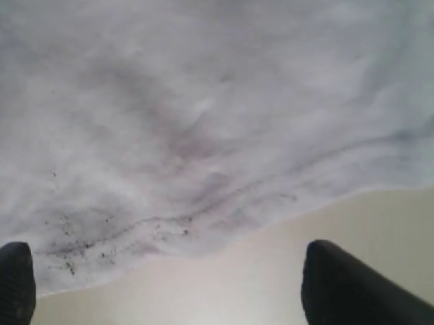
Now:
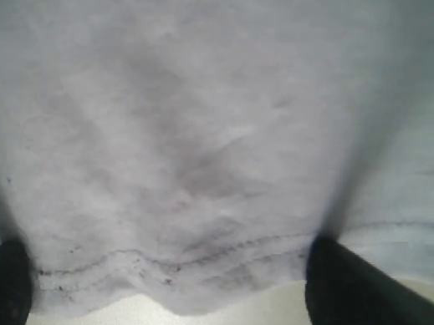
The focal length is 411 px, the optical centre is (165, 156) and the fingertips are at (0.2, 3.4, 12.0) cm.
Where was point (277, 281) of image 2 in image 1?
[269, 219]
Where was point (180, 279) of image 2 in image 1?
[194, 227]
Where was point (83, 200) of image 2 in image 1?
[107, 182]
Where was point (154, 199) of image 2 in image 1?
[158, 170]
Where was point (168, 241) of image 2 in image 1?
[177, 199]
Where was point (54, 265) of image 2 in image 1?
[96, 235]
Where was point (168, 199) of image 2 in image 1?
[168, 165]
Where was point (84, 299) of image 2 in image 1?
[122, 262]
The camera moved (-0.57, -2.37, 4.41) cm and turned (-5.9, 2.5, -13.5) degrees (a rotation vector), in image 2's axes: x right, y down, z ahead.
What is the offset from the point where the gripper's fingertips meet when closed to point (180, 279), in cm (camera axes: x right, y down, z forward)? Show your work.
Same point in image 1: (194, 227)
Lens distortion: small
Corrected for the turn = (194, 227) rotated by (5.9, -2.5, 13.5) degrees = (164, 187)
Disparity in y = 187 - 279 = -92 px
Pixels from centre = 187 - 156 = 31 px
Depth = (focal length × move down - pixels from centre × move ahead) / disparity = (411 × (-2.37) - 31 × 4.41) / (-92) = (-974.07 - 136.71) / (-92) = -1110.78 / (-92) = 12.1 cm
Right of the camera = (x - centre x) × depth / focal length = (180 - 165) × 12.1 / 411 = 0.4 cm
Down from the camera = (y - centre y) × depth / focal length = (279 - 156) × 12.1 / 411 = 3.6 cm
Offset = (right, down, depth) - fingertips = (0.4, 3.6, 12.1) - (0.2, 3.4, 12.0) = (0.2, 0.2, 0.1) cm
Between the fingers? yes
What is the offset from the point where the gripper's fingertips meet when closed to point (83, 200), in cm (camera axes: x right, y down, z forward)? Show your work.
Same point in image 1: (107, 182)
Lens distortion: small
Corrected for the turn = (107, 182) rotated by (5.9, -2.5, 13.5) degrees = (89, 124)
Disparity in y = 124 - 200 = -76 px
Pixels from centre = 124 - 156 = -32 px
Depth = (focal length × move down - pixels from centre × move ahead) / disparity = (411 × (-2.37) - (-32) × 4.41) / (-76) = (-974.07 - (-141.12)) / (-76) = -832.95 / (-76) = 11.0 cm
Right of the camera = (x - centre x) × depth / focal length = (83 - 165) × 11.0 / 411 = -2.2 cm
Down from the camera = (y - centre y) × depth / focal length = (200 - 156) × 11.0 / 411 = 1.2 cm
Offset = (right, down, depth) - fingertips = (-2.2, 1.2, 11.0) - (0.2, 3.4, 12.0) = (-2.4, -2.2, -1.0) cm
Between the fingers? no
